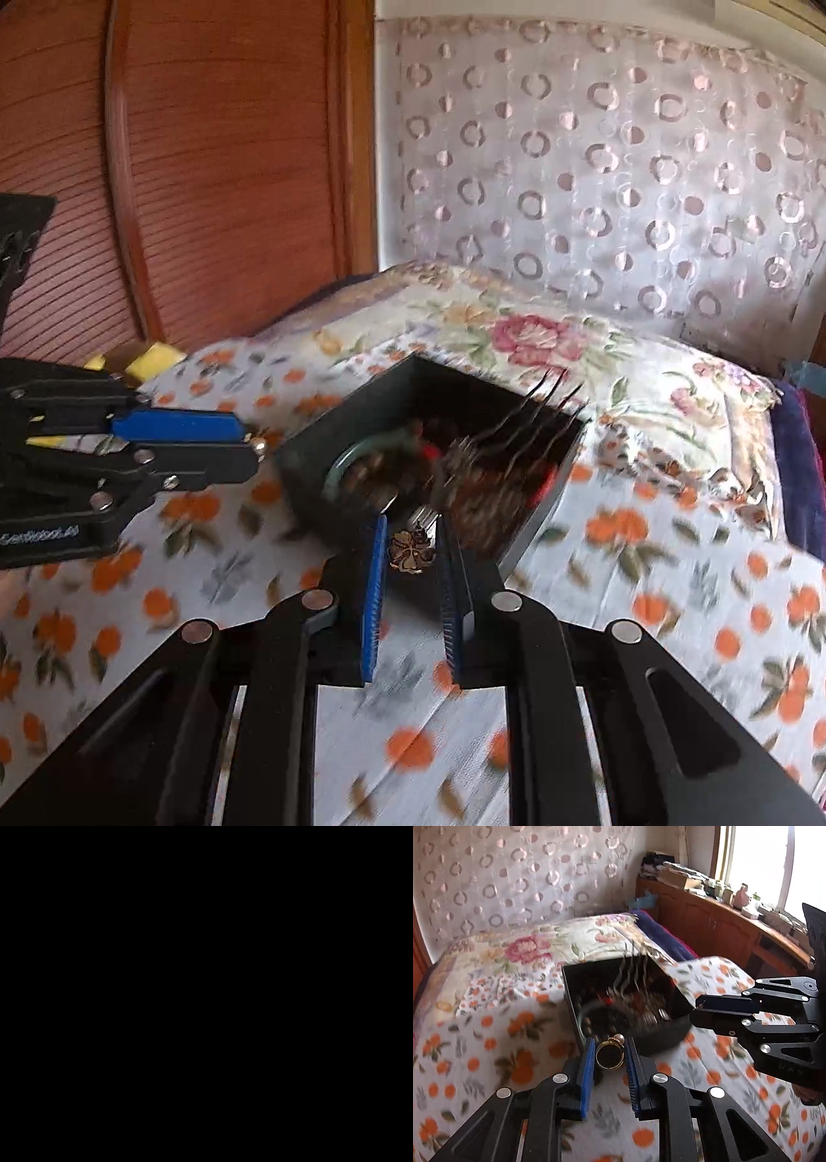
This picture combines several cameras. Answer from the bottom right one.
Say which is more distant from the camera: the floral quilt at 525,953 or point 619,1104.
the floral quilt at 525,953
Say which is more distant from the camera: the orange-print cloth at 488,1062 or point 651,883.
point 651,883
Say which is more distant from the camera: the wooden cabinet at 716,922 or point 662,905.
point 662,905
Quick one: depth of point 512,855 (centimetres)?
114 cm
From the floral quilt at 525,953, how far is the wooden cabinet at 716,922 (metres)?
1.35 m
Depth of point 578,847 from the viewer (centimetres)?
138 cm
